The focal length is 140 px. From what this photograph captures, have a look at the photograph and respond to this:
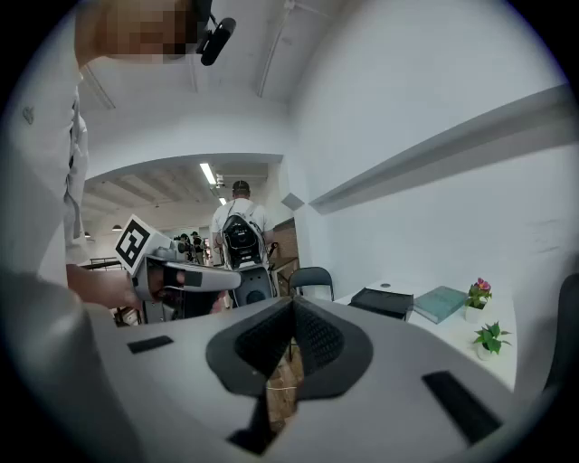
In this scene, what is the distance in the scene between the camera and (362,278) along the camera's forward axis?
1027mm

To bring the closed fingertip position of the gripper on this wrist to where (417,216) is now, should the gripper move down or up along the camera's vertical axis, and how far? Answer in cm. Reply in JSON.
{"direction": "up", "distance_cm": 12.6}

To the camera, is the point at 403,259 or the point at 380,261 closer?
the point at 403,259

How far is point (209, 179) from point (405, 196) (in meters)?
3.932

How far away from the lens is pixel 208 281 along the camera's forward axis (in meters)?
0.150

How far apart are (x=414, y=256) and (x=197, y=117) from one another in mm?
2540

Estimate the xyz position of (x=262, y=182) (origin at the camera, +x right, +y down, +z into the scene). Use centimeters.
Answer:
(-86.5, -138.2, 379.8)

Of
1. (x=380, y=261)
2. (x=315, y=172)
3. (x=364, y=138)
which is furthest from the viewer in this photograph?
(x=315, y=172)

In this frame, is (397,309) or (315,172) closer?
(397,309)

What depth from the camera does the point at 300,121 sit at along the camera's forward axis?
138.2 centimetres

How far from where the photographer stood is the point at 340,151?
90.6 cm

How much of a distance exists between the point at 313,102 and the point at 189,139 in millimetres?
1428

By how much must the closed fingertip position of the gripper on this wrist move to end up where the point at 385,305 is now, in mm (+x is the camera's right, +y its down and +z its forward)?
(376, 246, 337)

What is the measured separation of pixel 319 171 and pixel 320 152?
0.175 m

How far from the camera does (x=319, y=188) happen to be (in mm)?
1236

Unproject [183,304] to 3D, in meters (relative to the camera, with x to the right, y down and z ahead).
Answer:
(-0.165, 0.112, 0.159)

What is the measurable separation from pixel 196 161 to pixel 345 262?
2003 millimetres

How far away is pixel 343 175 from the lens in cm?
92.0

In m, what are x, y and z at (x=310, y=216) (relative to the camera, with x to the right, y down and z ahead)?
(0.196, -0.145, 1.476)

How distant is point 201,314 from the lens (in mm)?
173

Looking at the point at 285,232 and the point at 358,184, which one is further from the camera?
the point at 285,232

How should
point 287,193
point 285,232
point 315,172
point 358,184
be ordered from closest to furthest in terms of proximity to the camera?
point 358,184 < point 315,172 < point 287,193 < point 285,232

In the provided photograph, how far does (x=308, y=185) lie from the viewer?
1.419 m

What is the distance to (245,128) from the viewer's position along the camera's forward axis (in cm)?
140.7

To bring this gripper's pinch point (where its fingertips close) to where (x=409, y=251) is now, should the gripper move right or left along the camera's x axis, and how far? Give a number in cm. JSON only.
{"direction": "right", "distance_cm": 69.1}

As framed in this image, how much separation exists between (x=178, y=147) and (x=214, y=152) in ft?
1.505

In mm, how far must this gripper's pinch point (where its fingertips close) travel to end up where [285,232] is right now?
2945
